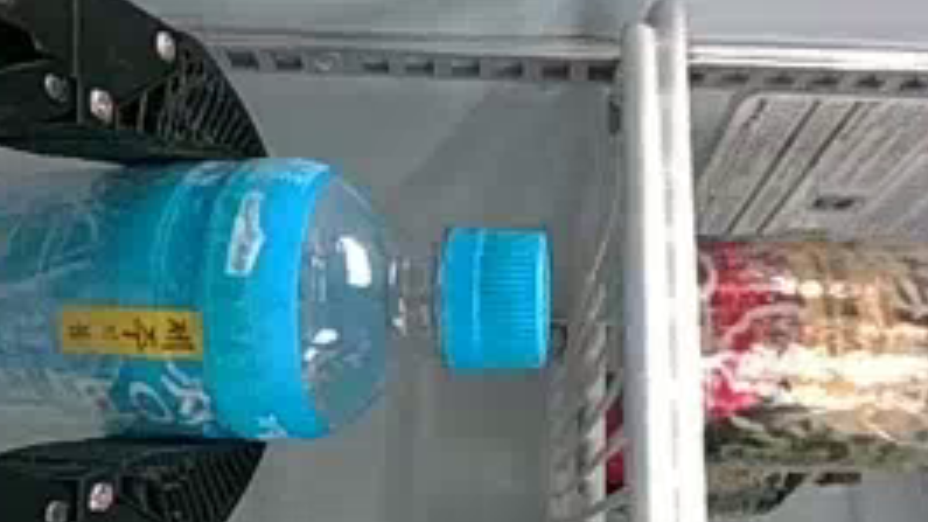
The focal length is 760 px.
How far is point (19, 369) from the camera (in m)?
0.167
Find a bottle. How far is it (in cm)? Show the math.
Pixel: (183, 299)
Endpoints: (211, 162), (211, 436)
Size in pixels = 436 - 162 = 274 px
Actual size ≈ 5.8 cm
Distance from the camera = focal length * actual size / size in pixels = 760 * 5.8 / 274 = 16.1 cm
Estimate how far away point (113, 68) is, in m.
0.135
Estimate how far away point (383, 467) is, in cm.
50.5
